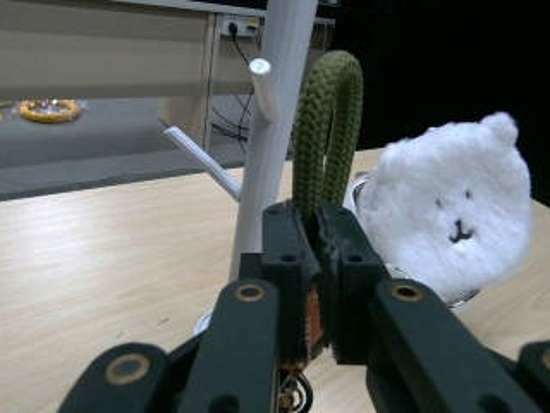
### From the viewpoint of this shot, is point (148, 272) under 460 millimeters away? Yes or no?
yes

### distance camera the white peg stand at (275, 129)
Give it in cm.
It's roughly 17.3 centimeters from the lens.

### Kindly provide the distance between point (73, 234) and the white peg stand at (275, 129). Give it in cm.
About 27.1 centimeters, straight-line.

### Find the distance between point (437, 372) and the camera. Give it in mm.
Its depth is about 52 millimeters.

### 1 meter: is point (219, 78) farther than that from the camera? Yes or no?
yes

